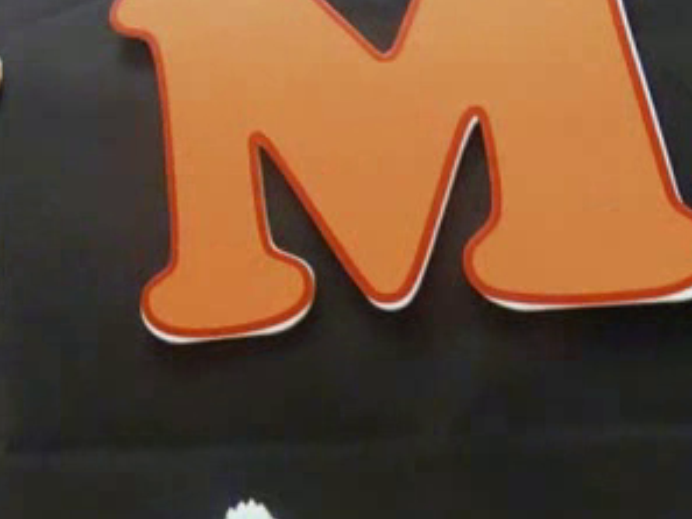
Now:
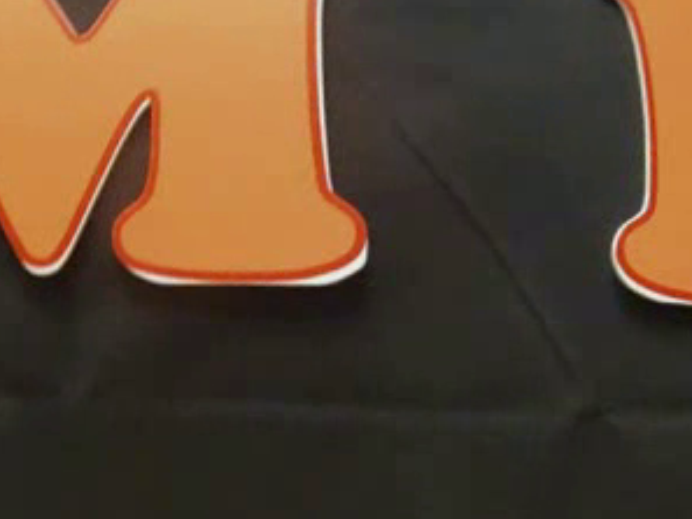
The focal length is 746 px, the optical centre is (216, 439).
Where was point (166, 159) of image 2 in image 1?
[506, 179]
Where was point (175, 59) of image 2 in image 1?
[491, 72]
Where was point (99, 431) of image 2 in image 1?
[472, 468]
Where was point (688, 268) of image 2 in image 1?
out of view
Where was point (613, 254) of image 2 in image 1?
out of view
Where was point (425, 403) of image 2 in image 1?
out of view
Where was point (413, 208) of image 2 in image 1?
out of view
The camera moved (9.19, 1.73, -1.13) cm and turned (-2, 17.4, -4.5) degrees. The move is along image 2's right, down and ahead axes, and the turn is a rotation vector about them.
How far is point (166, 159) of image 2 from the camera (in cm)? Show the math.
In image 1: (506, 179)
Lens distortion: too large to triangulate
Estimated depth ≈ 43.4 cm
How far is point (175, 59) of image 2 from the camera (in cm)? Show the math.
In image 1: (491, 72)
Lens distortion: too large to triangulate
Estimated depth ≈ 42.0 cm
